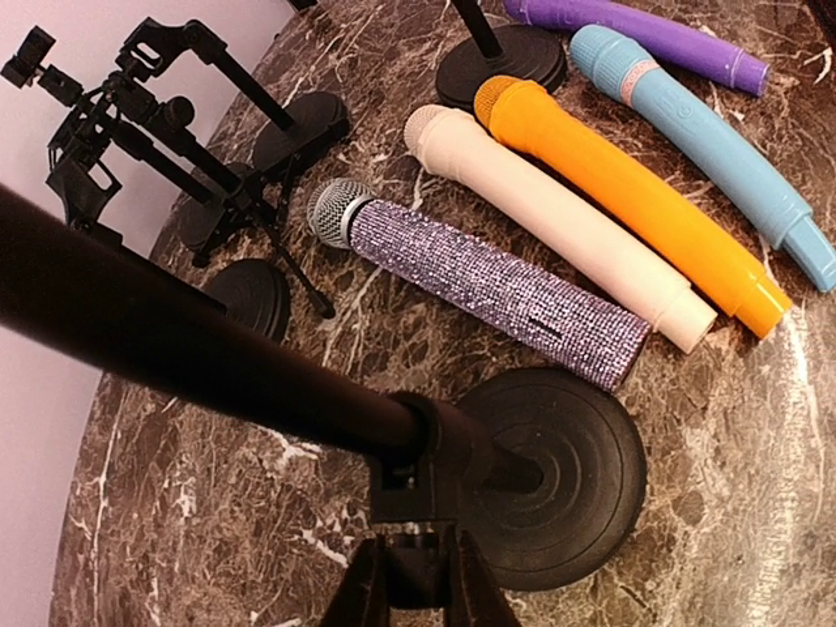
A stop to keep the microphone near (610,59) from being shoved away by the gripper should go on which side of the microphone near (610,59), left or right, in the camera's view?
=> right
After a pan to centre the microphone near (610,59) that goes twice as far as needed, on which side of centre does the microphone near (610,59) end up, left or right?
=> left
